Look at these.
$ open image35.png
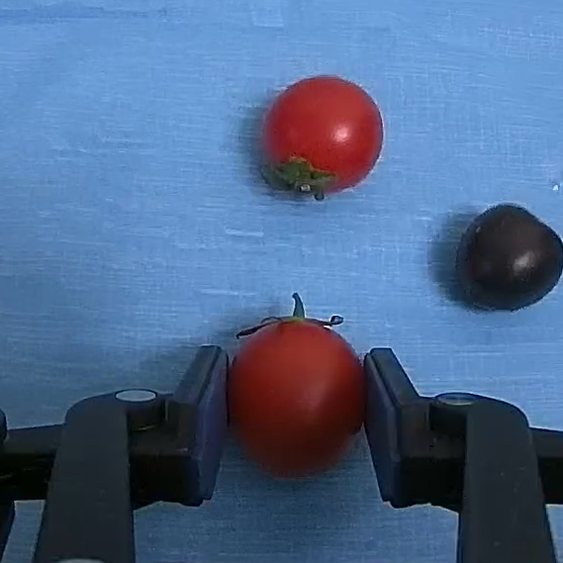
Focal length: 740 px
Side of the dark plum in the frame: right.
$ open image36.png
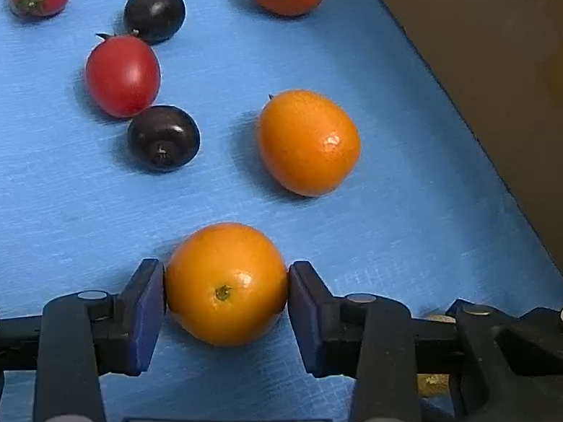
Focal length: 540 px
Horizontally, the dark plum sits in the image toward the left.
